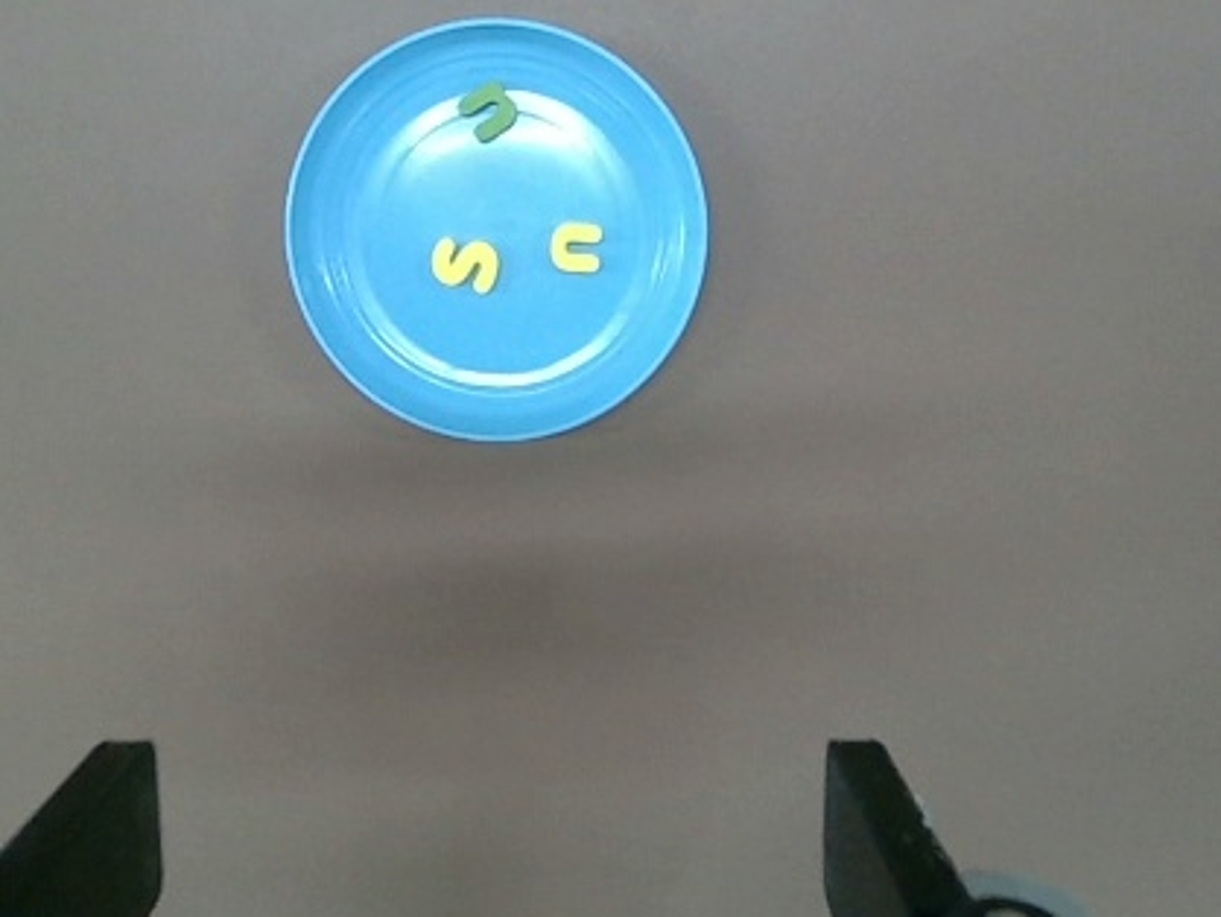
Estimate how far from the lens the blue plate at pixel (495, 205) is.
Approximately 55 centimeters.

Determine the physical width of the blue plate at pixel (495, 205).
Approximately 20 centimeters.

